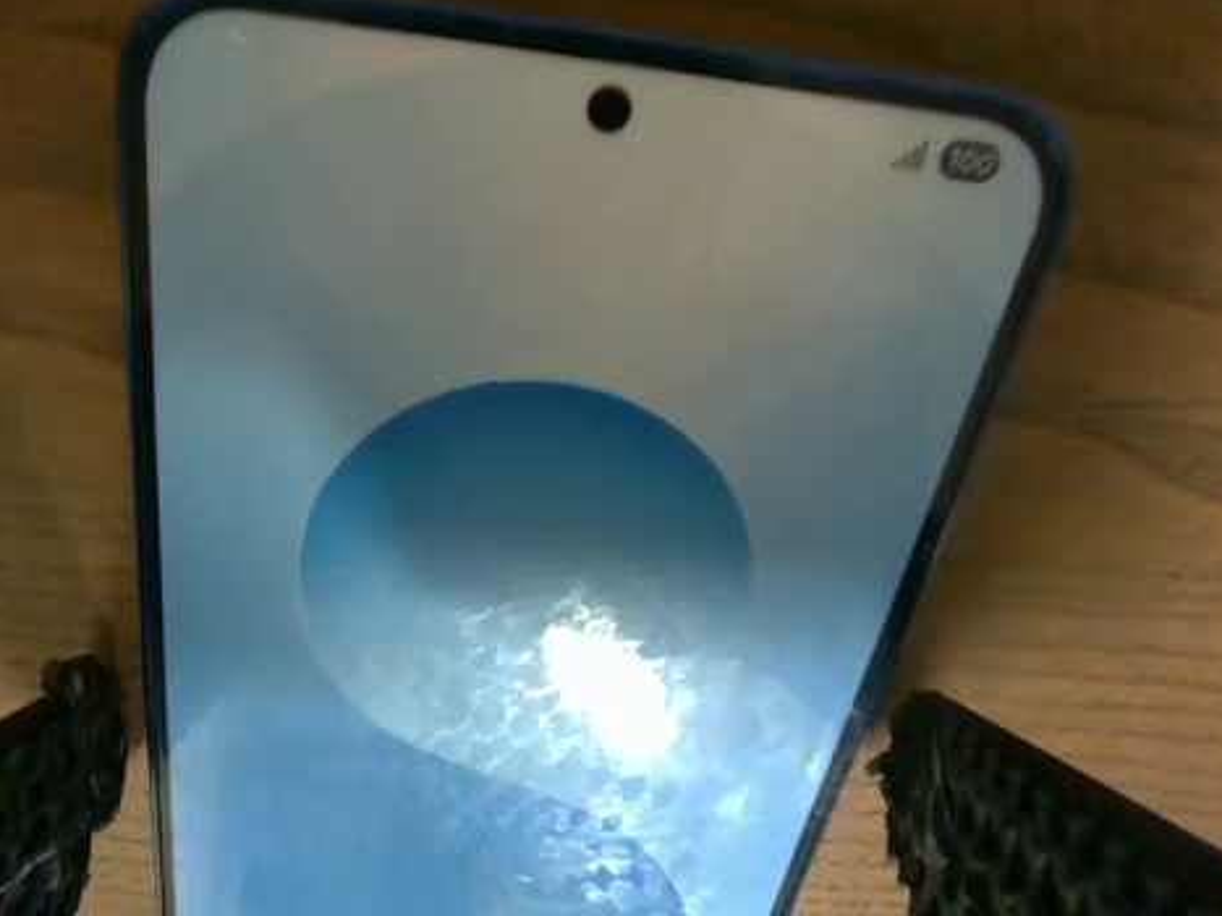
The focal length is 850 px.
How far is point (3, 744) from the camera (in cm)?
8.1
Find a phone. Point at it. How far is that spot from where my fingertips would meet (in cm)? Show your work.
Where the fingertips would meet: at (495, 747), depth ≈ 9.5 cm
Phone: at (587, 286), depth ≈ 7.2 cm
Forward = object depth - fingertip depth = 7.2 - 9.5 = -2.3 cm
Right of the fingertips ≈ 0.8 cm
Down from the fingertips ≈ -4.7 cm
Distance = sqrt(forward^2 + right^2 + down^2) = sqrt((-2.3)^2 + 0.8^2 + (-4.7)^2) = 5.3 cm
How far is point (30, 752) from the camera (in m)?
0.085
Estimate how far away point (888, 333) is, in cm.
7.4
